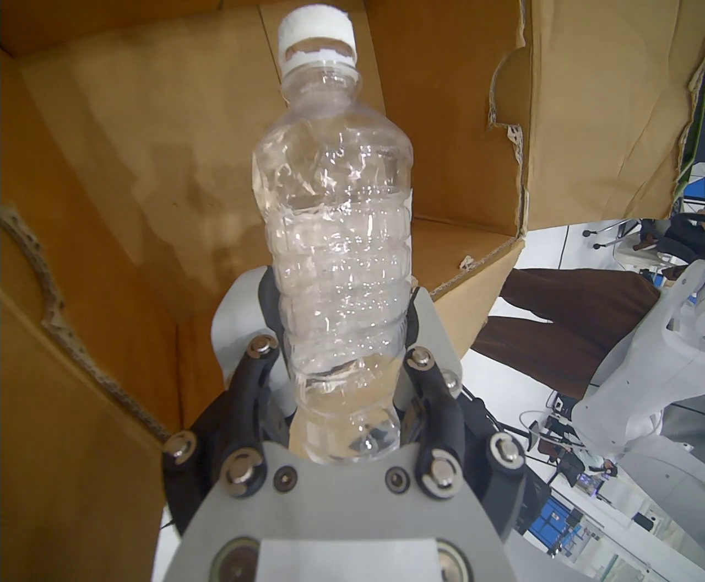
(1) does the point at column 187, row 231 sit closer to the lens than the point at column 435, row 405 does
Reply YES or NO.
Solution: NO.
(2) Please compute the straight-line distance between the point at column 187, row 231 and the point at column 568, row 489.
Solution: 5.224 m.
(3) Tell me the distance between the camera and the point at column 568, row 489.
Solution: 3.298 m.
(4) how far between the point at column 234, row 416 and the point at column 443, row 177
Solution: 0.282 m.
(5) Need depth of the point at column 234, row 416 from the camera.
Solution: 0.072 m.
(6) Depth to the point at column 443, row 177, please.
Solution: 0.267 m.
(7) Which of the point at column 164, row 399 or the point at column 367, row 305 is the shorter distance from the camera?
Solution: The point at column 367, row 305.
